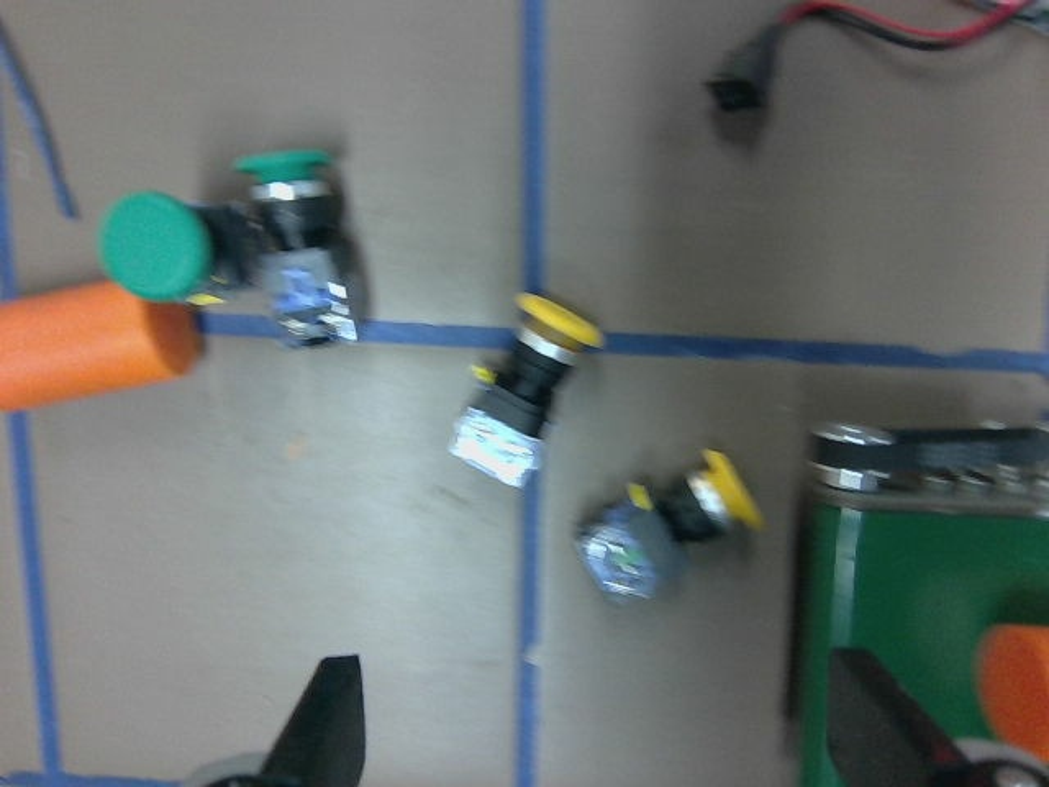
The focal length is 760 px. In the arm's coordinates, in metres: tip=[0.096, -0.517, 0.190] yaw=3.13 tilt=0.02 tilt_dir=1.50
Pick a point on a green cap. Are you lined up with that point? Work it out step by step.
Green cap: at (154, 245)
Going straight down, the gripper lands at: (558, 462)
Error right in the picture ~ -0.144 m
Error up in the picture ~ 0.098 m
Picture right, in the arm's axes = (cos(yaw), sin(yaw)) = (cos(3.13), sin(3.13)) = (-1.000, 0.012)
Picture up, in the arm's axes = (-sin(yaw), cos(yaw)) = (-0.012, -1.000)
Move = error right * picture right + error up * picture up = -0.144 * (-1.000, 0.012) + 0.098 * (-0.012, -1.000) = (0.143, -0.100) m
Goal = tip + move = (0.096, -0.517) + (0.143, -0.100) = (0.239, -0.617) m
Length of the move = sqrt(0.143**2 + (-0.100)**2) = 0.174 m
Lined up (within 0.02 m)? 0.174 >= 0.02, so no
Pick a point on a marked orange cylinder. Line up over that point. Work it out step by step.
Marked orange cylinder: at (1013, 651)
Going straight down, the gripper lands at: (558, 462)
Error right in the picture ~ 0.169 m
Error up in the picture ~ -0.059 m
Picture right, in the arm's axes = (cos(yaw), sin(yaw)) = (cos(3.13), sin(3.13)) = (-1.000, 0.012)
Picture up, in the arm's axes = (-sin(yaw), cos(yaw)) = (-0.012, -1.000)
Move = error right * picture right + error up * picture up = 0.169 * (-1.000, 0.012) + (-0.059) * (-0.012, -1.000) = (-0.168, 0.061) m
Goal = tip + move = (0.096, -0.517) + (-0.168, 0.061) = (-0.072, -0.456) m
Length of the move = sqrt((-0.168)**2 + 0.061**2) = 0.179 m
Lined up before moving (within 0.02 m)? 0.179 >= 0.02, so no
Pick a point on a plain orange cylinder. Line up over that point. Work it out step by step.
Plain orange cylinder: at (89, 340)
Going straight down, the gripper lands at: (558, 462)
Error right in the picture ~ -0.191 m
Error up in the picture ~ 0.064 m
Picture right, in the arm's axes = (cos(yaw), sin(yaw)) = (cos(3.13), sin(3.13)) = (-1.000, 0.012)
Picture up, in the arm's axes = (-sin(yaw), cos(yaw)) = (-0.012, -1.000)
Move = error right * picture right + error up * picture up = -0.191 * (-1.000, 0.012) + 0.064 * (-0.012, -1.000) = (0.190, -0.066) m
Goal = tip + move = (0.096, -0.517) + (0.190, -0.066) = (0.286, -0.583) m
Length of the move = sqrt(0.190**2 + (-0.066)**2) = 0.201 m
Lined up before moving (within 0.02 m)? 0.201 >= 0.02, so no
